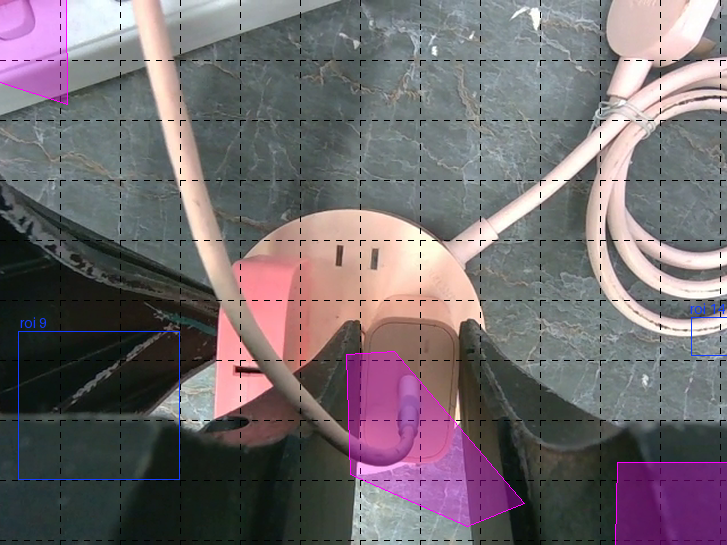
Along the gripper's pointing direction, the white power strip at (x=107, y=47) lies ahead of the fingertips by 87mm.
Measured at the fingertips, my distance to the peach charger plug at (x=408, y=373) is 17mm.
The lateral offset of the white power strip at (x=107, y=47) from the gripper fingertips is 106mm to the left.
